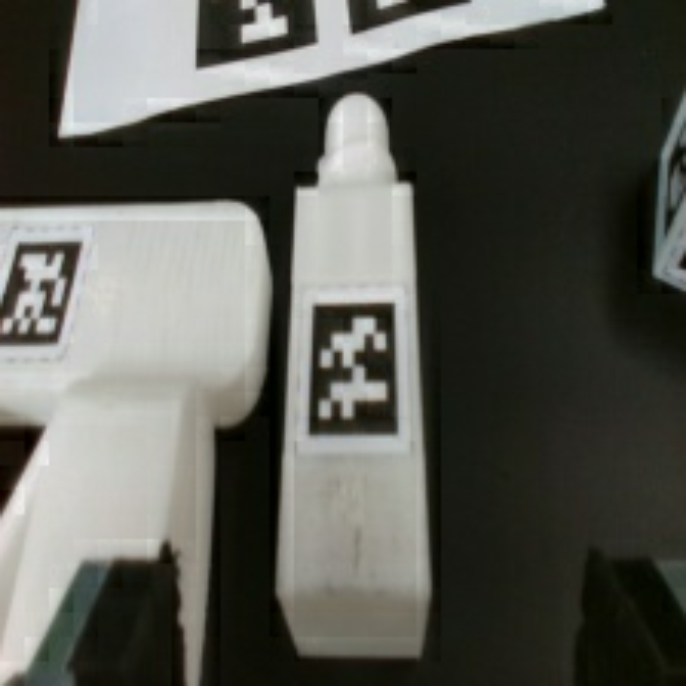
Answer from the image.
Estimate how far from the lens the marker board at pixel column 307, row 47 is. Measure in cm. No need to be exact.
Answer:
19 centimeters.
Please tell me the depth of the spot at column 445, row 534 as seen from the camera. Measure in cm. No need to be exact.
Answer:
13 centimeters.
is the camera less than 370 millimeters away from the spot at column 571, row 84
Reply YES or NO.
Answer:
YES.
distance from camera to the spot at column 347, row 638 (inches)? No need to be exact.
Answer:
4 inches.
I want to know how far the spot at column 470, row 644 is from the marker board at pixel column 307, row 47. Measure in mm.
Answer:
135 millimeters.
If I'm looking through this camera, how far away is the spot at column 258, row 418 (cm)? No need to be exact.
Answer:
14 centimeters.
